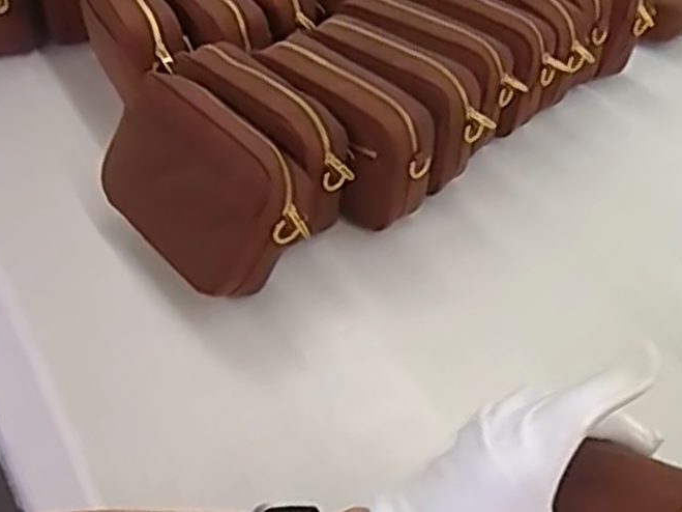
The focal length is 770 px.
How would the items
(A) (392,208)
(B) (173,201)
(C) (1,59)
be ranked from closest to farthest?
(B) (173,201)
(A) (392,208)
(C) (1,59)

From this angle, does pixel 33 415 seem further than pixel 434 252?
No

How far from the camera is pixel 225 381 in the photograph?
683 mm

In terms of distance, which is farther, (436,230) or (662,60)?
(662,60)

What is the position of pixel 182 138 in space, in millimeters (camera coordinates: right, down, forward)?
(-124, -92, 613)

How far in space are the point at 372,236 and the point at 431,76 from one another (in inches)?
6.15

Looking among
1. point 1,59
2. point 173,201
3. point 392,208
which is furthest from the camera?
point 1,59

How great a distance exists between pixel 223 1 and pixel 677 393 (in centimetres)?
55.6

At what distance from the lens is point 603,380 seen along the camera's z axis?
0.340 metres

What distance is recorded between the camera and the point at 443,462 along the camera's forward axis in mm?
362

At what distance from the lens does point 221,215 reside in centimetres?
59.0

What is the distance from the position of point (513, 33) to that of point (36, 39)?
0.539 m

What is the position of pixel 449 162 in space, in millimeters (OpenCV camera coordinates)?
(101, -87, 712)

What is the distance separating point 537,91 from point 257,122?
0.318m

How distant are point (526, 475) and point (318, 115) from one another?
15.74 inches

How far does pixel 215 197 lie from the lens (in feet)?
1.945

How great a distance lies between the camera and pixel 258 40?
0.766 m

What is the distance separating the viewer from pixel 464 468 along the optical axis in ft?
1.133

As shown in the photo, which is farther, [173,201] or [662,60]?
[662,60]

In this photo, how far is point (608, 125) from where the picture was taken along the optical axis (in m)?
0.865

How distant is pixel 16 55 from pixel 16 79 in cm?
4.1

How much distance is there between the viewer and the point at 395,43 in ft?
2.428

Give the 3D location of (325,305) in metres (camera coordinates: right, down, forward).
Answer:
(-0.014, 0.045, 0.706)
